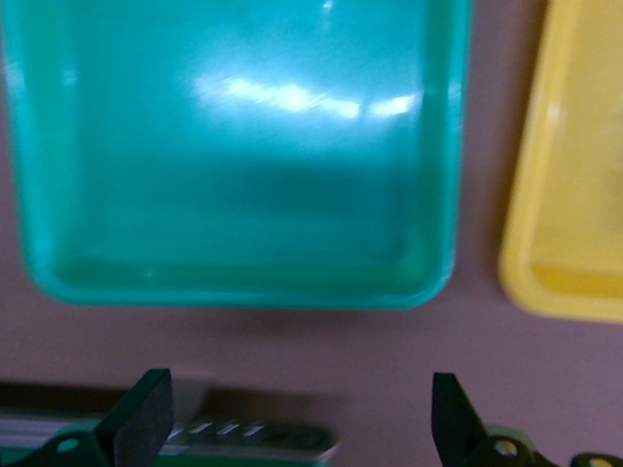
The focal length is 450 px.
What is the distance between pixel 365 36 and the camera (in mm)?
260

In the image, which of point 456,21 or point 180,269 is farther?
point 180,269

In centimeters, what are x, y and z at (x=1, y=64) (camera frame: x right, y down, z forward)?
(-18.2, -10.0, 26.7)

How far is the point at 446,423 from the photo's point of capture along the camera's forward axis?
0.128m

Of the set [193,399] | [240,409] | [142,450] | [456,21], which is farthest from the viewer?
[240,409]

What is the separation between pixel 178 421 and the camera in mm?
268

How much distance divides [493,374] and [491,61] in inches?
8.31

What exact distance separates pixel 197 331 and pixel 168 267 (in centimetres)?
4.9

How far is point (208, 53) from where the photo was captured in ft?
0.865

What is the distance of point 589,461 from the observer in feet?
0.316

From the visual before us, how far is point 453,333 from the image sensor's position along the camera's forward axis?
30.2 cm

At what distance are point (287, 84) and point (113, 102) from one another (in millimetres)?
106

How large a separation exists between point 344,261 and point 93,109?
0.180 metres

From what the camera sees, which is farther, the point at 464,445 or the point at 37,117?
the point at 37,117

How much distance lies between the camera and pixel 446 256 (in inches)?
10.53

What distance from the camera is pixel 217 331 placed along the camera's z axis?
303mm

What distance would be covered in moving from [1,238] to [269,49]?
0.207 m

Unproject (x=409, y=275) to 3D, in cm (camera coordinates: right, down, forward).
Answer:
(6.2, 2.7, 28.2)

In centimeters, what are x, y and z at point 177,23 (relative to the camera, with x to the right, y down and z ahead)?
(-7.9, -12.3, 26.0)

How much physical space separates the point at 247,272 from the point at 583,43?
25.1 cm

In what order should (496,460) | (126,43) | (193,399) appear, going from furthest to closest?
(193,399) → (126,43) → (496,460)

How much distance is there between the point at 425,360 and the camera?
306 mm

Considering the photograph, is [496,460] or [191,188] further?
[191,188]
